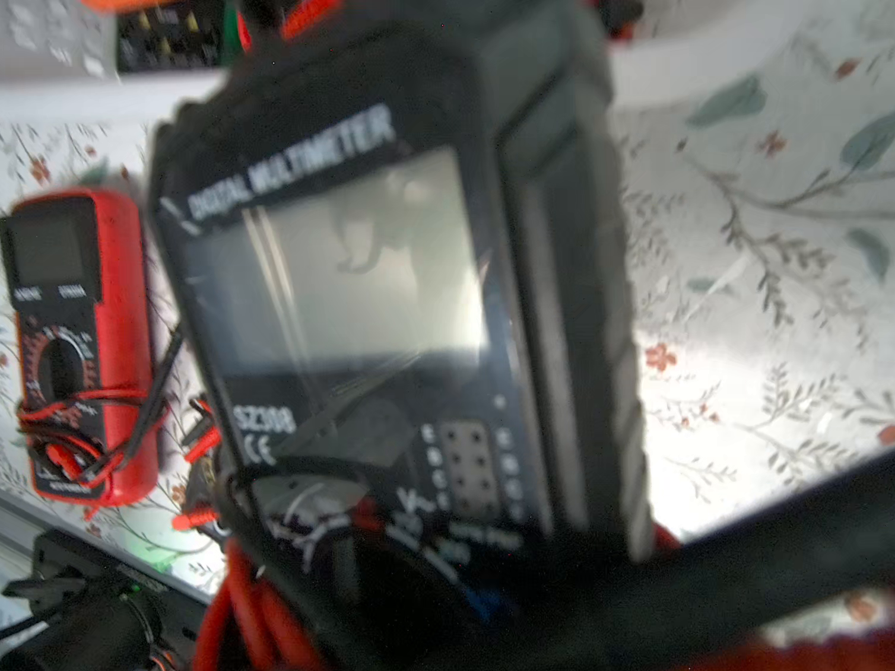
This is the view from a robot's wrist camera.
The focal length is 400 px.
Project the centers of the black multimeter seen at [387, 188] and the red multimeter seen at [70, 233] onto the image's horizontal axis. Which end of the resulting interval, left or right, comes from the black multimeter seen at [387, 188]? Right
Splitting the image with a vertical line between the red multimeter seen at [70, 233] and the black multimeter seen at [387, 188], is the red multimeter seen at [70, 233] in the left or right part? Left
